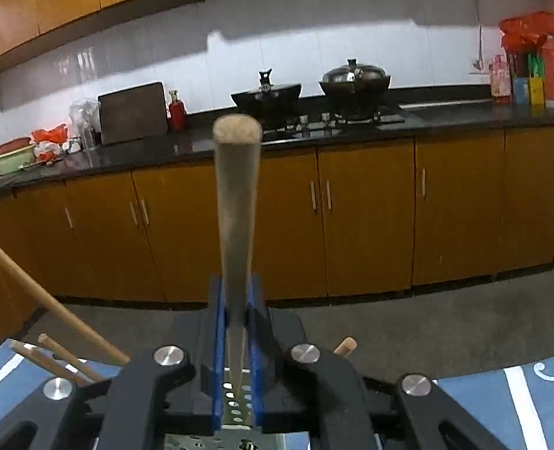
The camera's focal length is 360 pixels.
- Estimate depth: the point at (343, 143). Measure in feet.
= 4.3
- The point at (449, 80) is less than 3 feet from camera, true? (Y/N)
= N.
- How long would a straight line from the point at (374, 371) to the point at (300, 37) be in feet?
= 5.1
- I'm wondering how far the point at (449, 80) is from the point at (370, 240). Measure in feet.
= 3.3
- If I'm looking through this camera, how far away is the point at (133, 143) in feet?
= 5.8
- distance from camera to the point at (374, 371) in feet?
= 3.9
